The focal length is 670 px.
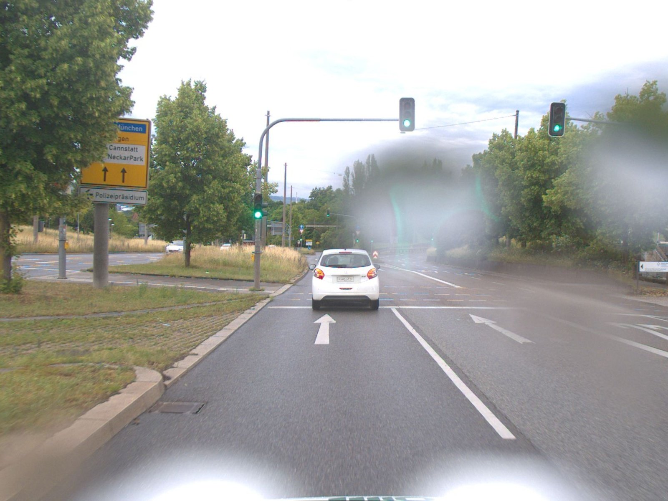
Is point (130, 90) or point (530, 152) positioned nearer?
point (130, 90)

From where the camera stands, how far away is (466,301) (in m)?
18.8

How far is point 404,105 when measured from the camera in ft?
72.0

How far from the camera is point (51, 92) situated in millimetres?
13770

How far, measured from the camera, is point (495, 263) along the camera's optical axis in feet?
171

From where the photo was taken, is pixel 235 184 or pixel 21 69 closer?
pixel 21 69

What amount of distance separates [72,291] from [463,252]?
53.8 meters

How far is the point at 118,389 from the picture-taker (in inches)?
255

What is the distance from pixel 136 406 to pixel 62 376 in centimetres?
153

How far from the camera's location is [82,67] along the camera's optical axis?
1345cm

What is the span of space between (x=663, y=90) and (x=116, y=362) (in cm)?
2866

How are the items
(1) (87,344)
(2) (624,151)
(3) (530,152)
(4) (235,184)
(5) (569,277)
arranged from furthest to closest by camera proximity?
(3) (530,152), (5) (569,277), (4) (235,184), (2) (624,151), (1) (87,344)

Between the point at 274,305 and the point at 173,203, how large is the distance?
14.6 m

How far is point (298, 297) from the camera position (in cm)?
1994

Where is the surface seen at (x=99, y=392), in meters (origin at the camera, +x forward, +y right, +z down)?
(6.42, -2.21, 1.28)

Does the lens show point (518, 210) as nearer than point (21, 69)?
No

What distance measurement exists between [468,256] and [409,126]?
1694 inches

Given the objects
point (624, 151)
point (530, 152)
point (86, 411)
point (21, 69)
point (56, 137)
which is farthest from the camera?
point (530, 152)

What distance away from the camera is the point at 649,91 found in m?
29.2

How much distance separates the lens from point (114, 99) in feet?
45.4

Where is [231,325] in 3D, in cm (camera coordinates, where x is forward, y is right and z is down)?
(1277, -193, 136)

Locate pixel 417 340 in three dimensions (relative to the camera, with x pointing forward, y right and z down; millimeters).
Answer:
(10941, 1354, 1386)

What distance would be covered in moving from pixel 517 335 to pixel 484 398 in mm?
5018
